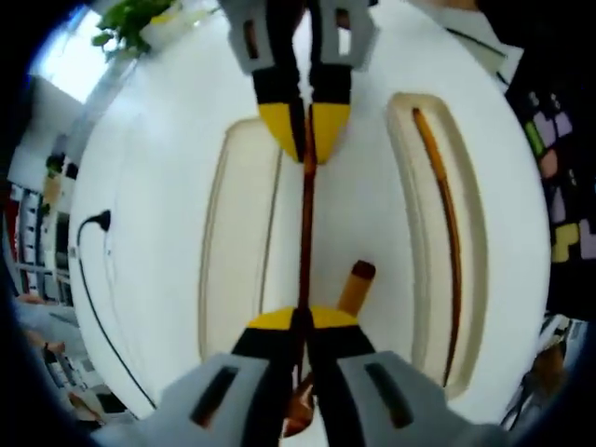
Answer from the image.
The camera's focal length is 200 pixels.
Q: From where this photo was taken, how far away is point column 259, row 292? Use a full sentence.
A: The z-distance from the camera to point column 259, row 292 is 0.128 metres.
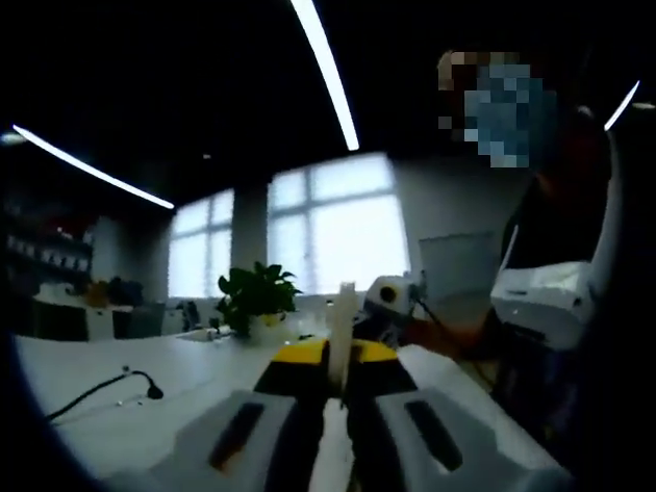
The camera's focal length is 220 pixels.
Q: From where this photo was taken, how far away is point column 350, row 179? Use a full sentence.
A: The z-distance from the camera to point column 350, row 179 is 2.774 metres.
